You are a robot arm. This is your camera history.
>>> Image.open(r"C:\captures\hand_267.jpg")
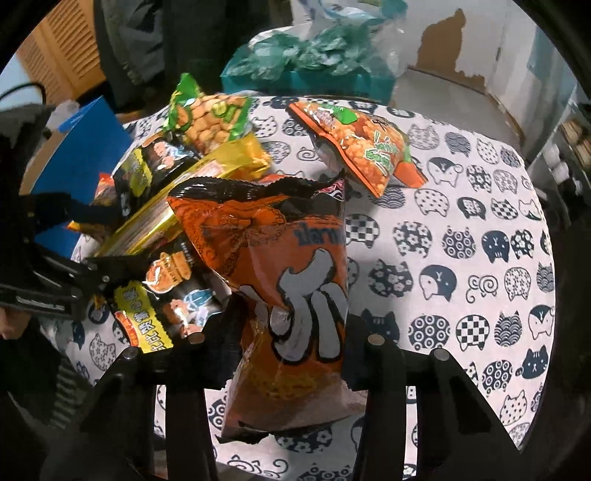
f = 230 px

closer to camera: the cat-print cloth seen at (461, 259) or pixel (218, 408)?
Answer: Pretty sure it's pixel (218, 408).
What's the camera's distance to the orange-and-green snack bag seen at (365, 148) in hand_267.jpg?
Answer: 5.8 in.
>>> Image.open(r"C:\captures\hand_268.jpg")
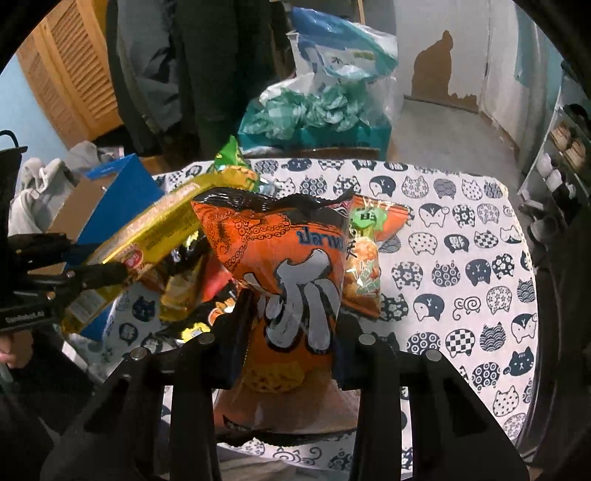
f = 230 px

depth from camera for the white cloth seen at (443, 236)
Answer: I'd estimate 10.1 in.
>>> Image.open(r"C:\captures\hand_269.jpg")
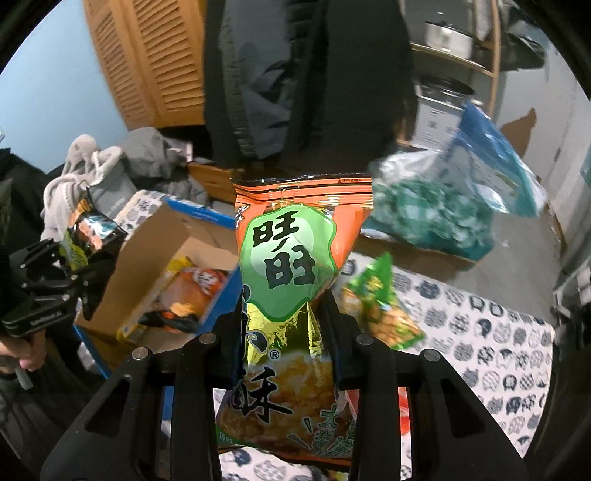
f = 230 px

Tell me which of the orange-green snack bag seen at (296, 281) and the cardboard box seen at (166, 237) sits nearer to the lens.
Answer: It's the orange-green snack bag.
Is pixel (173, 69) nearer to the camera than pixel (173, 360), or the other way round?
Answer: Going with pixel (173, 360).
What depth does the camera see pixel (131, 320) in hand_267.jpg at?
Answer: I'd estimate 5.5 in.
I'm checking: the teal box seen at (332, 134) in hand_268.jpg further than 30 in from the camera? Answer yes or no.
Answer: no
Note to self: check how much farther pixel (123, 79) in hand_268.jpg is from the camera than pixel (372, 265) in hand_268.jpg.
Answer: 9.1 in.
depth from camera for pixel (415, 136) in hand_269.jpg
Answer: Close to 21.2 in.
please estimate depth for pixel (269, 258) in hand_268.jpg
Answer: 3.9 in, roughly.
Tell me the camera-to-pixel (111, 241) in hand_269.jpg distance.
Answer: 6.6 in, roughly.
